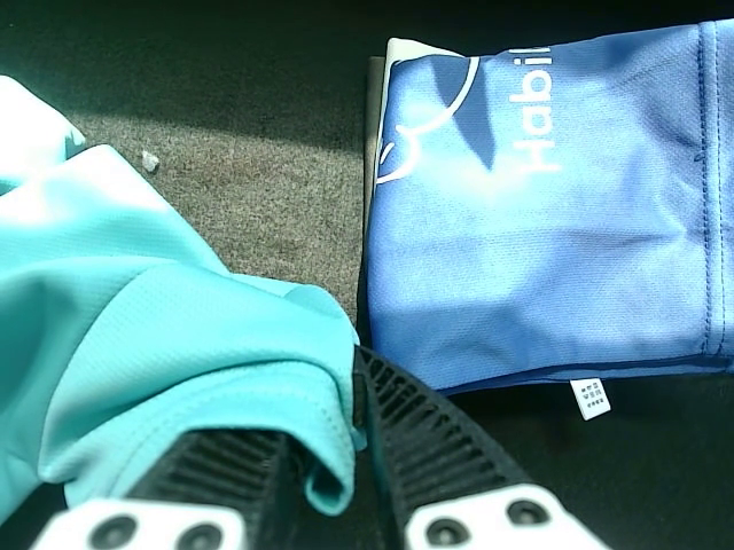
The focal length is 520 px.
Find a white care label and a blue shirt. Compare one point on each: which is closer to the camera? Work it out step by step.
White care label: at (591, 399), depth ≈ 24.4 cm
Blue shirt: at (551, 219), depth ≈ 22.0 cm
Comparison: 22.0 < 24.4
Closer: blue shirt
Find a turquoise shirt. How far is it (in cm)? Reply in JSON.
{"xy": [173, 345], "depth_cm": 11.9}
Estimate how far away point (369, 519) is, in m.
0.24
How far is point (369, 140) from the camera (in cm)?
28.2
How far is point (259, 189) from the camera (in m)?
0.27
